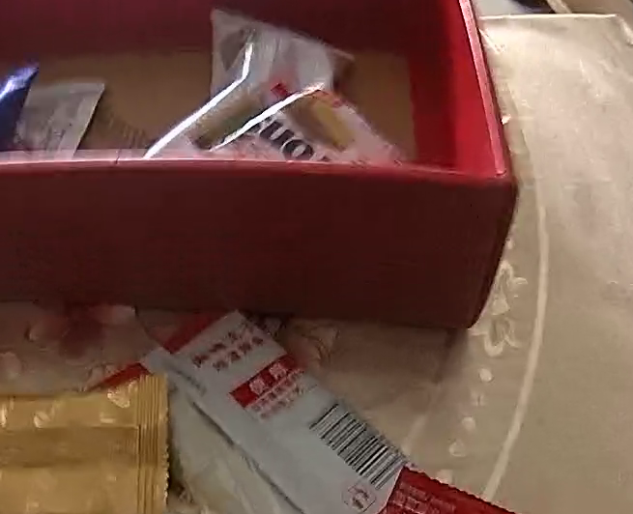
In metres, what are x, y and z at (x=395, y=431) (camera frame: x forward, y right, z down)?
(0.221, 0.026, 0.054)

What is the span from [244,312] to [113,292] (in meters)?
0.046

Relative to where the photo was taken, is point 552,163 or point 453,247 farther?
point 552,163

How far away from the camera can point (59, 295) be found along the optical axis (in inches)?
9.66

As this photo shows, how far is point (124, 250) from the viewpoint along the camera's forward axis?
22.5cm

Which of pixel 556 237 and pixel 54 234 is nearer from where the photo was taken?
pixel 54 234

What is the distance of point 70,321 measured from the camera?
0.246 m

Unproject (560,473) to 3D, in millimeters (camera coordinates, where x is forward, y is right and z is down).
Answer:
(213, 79, 64)

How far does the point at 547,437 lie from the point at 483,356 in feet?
0.115

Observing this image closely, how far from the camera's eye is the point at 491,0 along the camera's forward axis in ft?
3.229

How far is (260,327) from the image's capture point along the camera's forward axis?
246 mm

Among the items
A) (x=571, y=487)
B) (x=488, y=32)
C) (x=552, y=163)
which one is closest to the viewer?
(x=571, y=487)

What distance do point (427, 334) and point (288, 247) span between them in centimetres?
6.0

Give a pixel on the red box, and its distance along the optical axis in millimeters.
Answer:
(119, 232), 219 millimeters

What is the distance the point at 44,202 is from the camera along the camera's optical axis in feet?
0.686

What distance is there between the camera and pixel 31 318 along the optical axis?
0.809ft

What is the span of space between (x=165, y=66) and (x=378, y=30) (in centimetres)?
10.6

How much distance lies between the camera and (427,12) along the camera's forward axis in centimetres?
33.3
